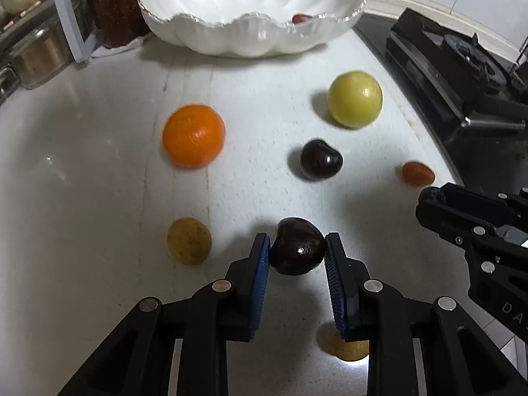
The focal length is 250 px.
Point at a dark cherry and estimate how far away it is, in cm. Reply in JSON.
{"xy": [298, 249], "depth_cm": 11.3}
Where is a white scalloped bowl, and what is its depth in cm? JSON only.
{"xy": [224, 11], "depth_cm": 29.7}
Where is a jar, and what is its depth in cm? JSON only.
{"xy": [119, 11], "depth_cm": 20.1}
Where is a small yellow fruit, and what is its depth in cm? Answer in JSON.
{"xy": [189, 238], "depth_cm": 11.9}
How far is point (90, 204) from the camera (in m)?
0.137
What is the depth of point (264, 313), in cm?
12.3
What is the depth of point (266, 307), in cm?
12.6
